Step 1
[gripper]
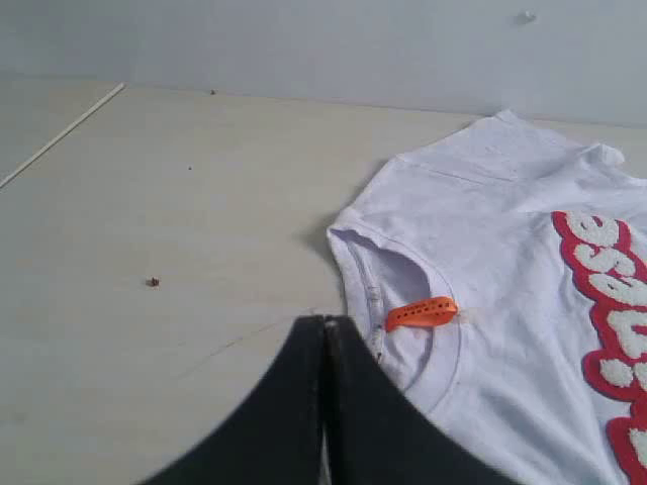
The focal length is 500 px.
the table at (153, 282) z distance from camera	37.1 cm
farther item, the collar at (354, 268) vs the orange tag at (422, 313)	the collar
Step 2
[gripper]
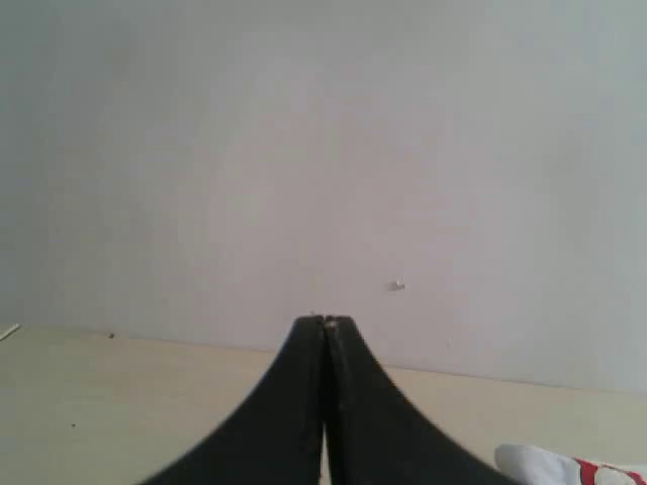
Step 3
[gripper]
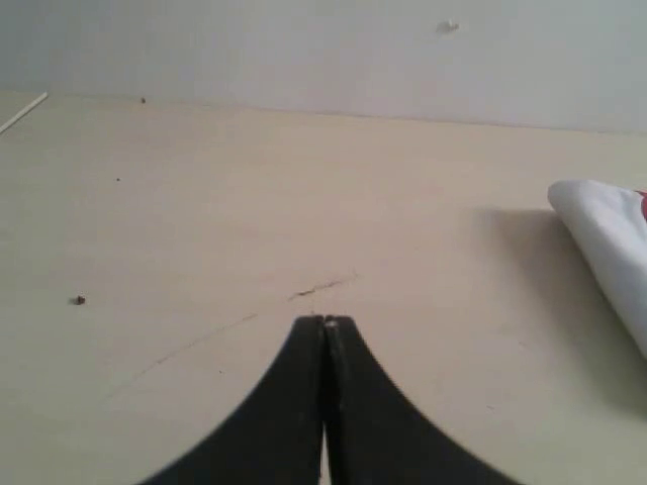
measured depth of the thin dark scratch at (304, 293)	37.8 cm
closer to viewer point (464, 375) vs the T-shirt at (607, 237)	point (464, 375)
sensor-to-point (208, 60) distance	63.3 cm
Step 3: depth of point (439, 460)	6.3 cm
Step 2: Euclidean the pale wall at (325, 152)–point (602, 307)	45.5 cm
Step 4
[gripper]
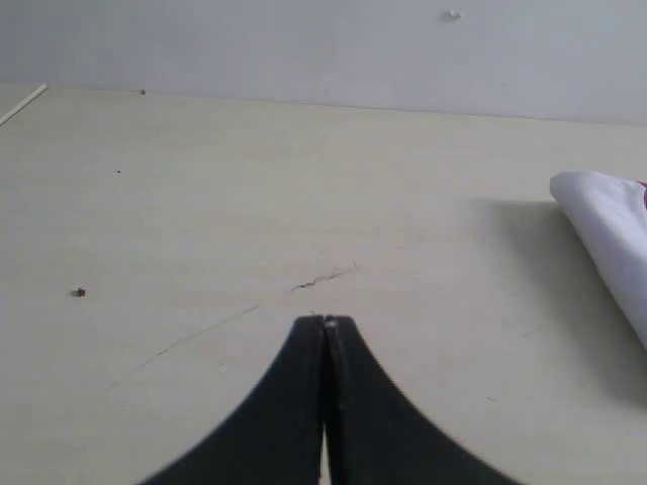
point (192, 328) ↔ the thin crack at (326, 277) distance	10.7 cm
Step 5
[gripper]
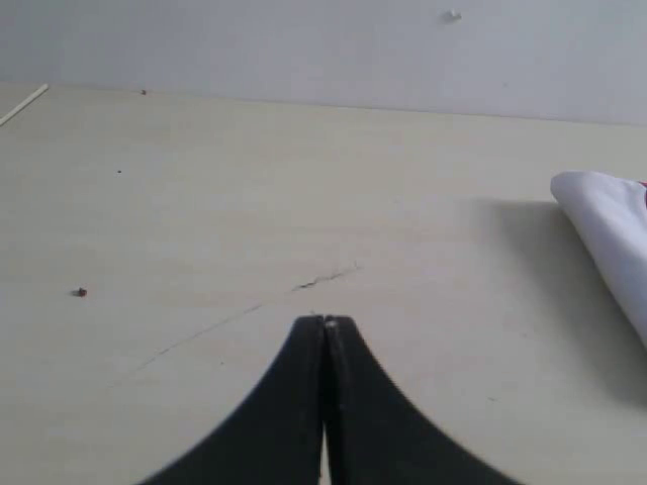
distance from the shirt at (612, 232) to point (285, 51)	42.5 cm
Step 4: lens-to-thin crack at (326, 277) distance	38.6 cm
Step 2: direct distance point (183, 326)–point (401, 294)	30.8 cm
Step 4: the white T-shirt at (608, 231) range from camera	39.1 cm
